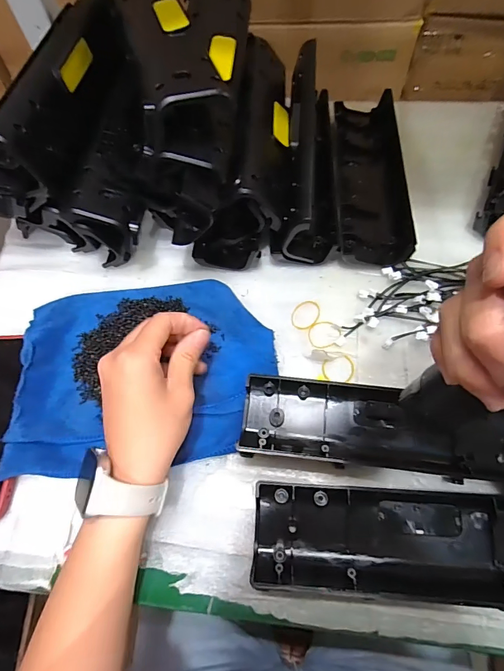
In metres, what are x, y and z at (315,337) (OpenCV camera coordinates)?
(0.061, 0.002, 0.373)

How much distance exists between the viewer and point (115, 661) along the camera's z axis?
0.264 metres

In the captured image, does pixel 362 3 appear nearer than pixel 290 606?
No

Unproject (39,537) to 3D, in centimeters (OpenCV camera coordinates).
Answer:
(-17.0, 16.2, 31.2)

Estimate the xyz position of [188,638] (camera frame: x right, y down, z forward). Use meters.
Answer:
(-0.074, 0.350, 0.449)

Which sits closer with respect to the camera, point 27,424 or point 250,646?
point 27,424

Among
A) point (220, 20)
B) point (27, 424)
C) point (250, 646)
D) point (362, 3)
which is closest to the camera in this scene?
point (27, 424)

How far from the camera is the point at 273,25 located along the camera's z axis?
0.867 meters

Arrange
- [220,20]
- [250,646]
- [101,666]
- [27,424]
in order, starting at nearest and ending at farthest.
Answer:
[101,666] < [27,424] < [220,20] < [250,646]

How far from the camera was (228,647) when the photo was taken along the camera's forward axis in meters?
0.448

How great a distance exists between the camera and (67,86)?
357 mm

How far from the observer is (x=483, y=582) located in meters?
0.271

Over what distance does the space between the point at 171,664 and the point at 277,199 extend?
20.45 inches

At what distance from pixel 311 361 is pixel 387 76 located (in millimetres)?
872

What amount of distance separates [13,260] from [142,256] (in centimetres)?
14.6

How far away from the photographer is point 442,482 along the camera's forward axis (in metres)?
0.310

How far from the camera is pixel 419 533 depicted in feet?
0.961

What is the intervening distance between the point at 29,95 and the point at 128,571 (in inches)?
15.09

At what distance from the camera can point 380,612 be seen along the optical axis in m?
0.277

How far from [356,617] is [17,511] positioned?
0.279 meters

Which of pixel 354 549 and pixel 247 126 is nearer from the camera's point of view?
pixel 354 549

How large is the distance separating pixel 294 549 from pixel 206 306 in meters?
0.224

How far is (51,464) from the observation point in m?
0.320
